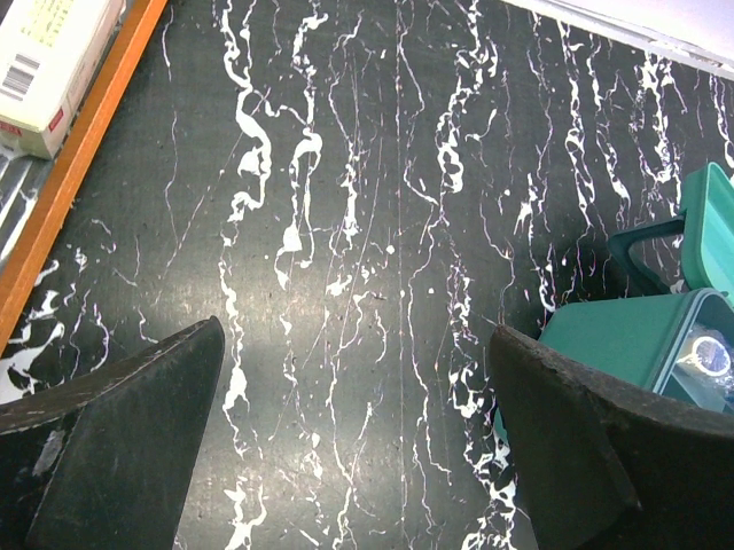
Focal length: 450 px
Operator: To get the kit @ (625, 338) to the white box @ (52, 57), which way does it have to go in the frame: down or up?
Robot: up
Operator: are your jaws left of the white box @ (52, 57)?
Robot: no
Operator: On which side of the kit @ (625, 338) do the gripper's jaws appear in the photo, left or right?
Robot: left
